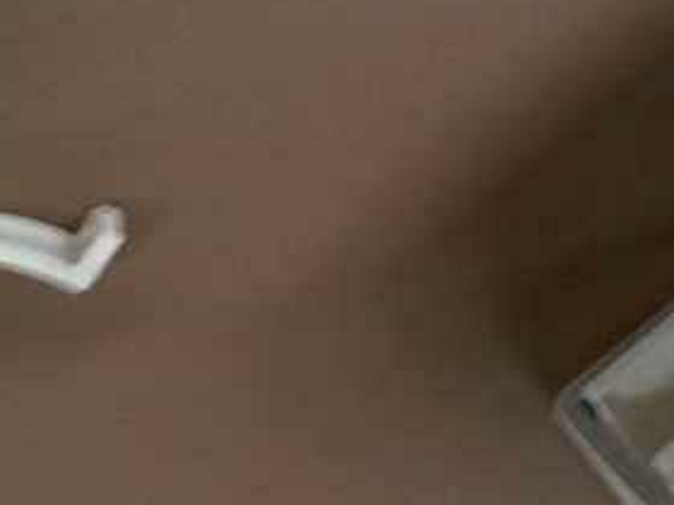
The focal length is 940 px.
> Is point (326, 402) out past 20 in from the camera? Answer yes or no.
No.
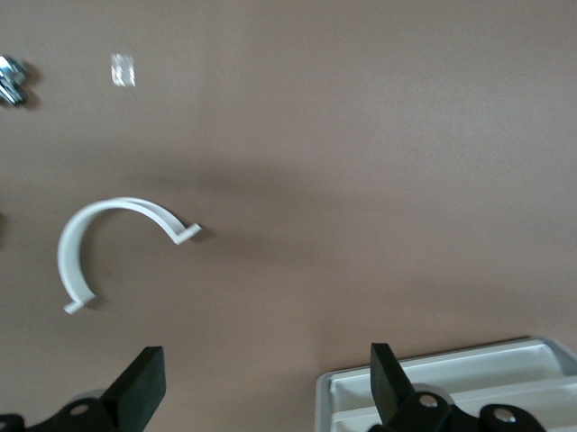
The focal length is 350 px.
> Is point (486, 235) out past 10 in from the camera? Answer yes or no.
Yes.
